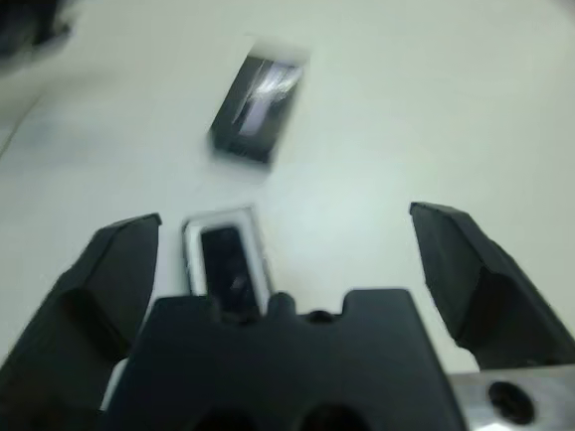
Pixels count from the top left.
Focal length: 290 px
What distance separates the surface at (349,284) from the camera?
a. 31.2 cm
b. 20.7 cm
b
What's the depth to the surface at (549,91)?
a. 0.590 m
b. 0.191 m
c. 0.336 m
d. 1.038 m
c
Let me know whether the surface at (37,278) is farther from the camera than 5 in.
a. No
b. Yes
b
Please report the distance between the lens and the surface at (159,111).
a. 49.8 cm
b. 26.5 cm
b
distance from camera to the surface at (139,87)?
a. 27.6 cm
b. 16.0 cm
a
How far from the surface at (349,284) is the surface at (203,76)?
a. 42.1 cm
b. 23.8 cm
b
